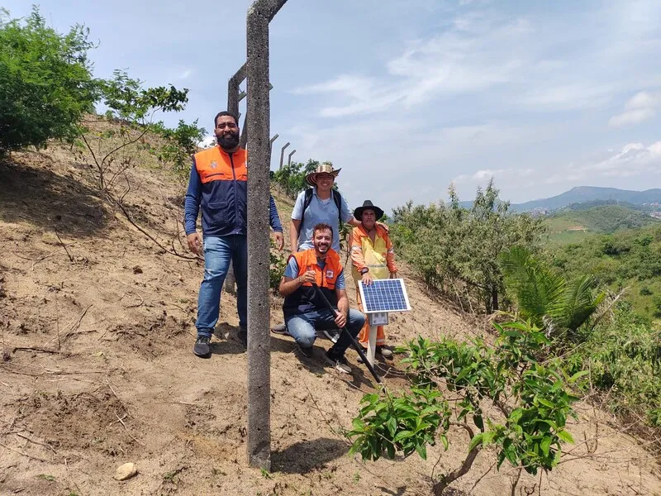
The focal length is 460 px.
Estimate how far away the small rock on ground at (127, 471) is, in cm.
250.8
